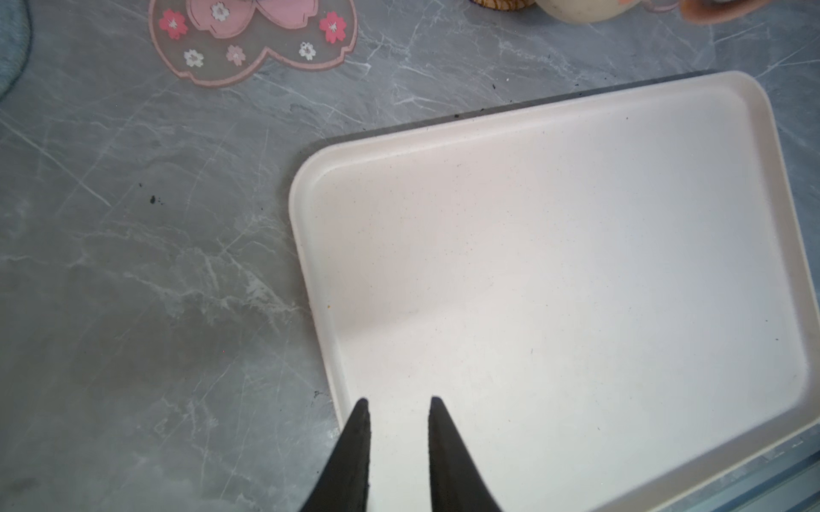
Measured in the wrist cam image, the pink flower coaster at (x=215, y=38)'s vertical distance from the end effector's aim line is 11.7 centimetres up.
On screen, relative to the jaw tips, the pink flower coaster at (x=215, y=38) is higher.
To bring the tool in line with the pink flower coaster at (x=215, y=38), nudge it left.
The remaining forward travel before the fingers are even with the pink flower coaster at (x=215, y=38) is 14.6 centimetres.
